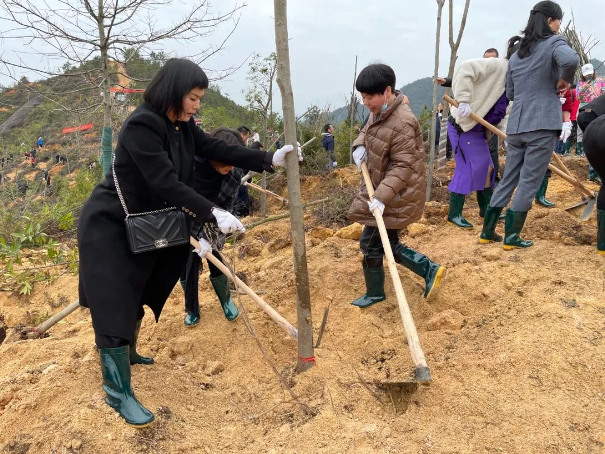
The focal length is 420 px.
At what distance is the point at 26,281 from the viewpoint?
4.53m

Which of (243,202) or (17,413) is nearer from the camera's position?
(17,413)

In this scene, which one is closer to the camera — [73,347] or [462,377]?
[462,377]

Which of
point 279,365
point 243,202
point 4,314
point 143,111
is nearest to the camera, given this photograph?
point 143,111

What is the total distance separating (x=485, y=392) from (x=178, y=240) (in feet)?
5.49

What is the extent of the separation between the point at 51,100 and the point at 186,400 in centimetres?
440

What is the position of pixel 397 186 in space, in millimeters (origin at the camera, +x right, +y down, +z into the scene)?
(601, -257, 2688)

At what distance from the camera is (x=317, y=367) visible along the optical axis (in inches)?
93.0

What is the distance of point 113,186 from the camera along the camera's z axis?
6.98 feet

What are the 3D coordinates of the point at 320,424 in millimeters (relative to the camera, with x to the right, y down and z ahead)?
(83, 898, 1930)

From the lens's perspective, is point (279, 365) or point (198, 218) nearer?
point (198, 218)

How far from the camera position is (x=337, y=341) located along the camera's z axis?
2883 millimetres

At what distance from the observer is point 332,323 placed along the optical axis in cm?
310

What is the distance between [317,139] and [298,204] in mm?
8121

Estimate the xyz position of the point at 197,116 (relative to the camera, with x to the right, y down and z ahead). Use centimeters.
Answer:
(-237, -248, 956)

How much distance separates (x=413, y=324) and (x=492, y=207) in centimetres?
195

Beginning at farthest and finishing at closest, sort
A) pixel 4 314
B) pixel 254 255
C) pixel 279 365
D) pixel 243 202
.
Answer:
pixel 243 202
pixel 254 255
pixel 4 314
pixel 279 365

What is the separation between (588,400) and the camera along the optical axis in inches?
73.9

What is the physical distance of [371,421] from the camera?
1938 millimetres

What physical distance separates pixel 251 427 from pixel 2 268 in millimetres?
4440

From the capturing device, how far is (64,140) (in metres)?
29.4

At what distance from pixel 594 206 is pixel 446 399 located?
3.22 m

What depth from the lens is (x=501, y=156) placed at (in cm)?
845
